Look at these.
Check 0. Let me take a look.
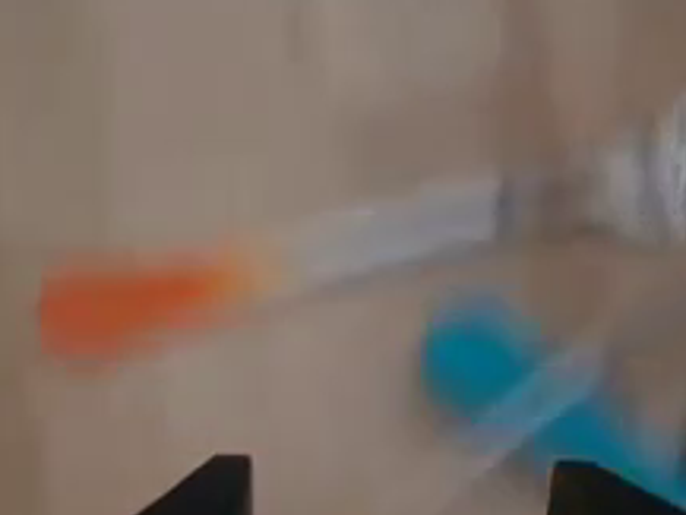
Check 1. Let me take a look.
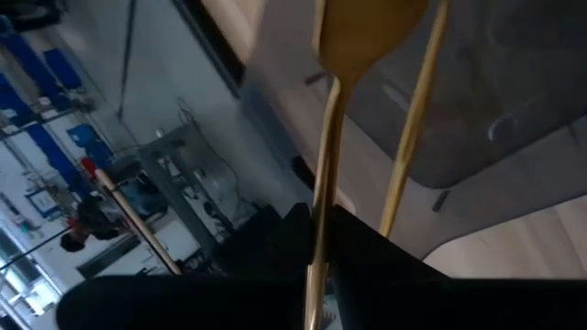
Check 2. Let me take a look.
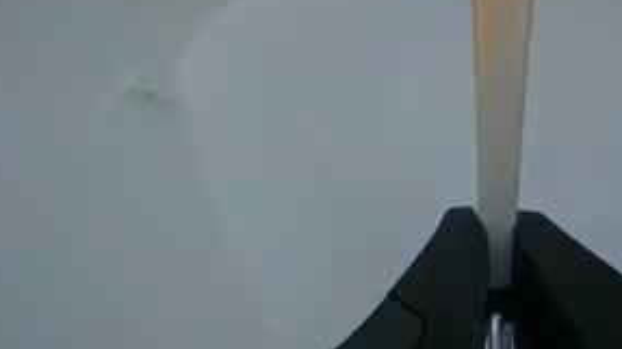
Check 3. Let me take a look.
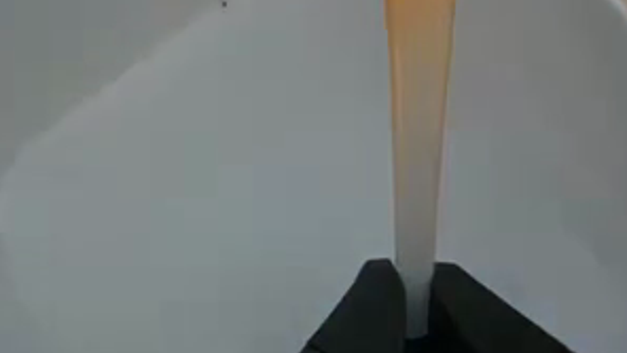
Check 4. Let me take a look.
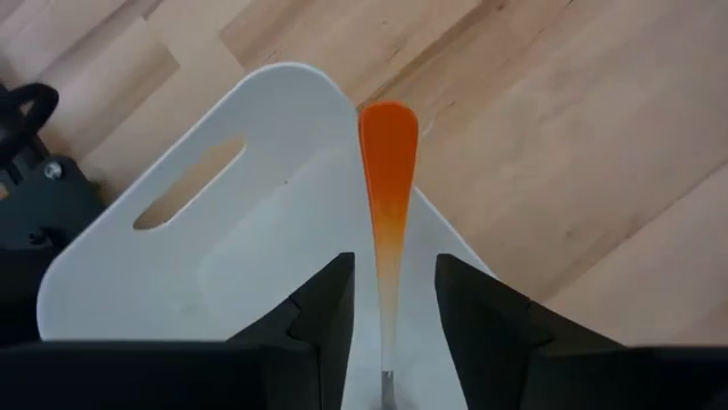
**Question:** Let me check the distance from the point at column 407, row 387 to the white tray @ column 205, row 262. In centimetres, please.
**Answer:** around 13.1cm

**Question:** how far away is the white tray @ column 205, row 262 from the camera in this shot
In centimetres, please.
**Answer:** around 21.0cm

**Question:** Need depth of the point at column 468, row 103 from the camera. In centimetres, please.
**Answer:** around 19.3cm

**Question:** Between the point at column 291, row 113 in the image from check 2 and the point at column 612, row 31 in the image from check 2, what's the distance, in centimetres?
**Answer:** around 8.1cm

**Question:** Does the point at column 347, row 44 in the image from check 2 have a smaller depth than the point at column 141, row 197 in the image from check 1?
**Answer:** yes

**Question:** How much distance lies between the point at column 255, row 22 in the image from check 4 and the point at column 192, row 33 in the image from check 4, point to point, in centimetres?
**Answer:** around 4.0cm

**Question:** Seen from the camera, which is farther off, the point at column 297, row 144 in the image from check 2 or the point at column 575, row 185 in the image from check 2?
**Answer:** the point at column 297, row 144 in the image from check 2

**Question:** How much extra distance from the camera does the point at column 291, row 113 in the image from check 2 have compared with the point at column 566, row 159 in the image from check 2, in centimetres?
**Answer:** around 2.7cm

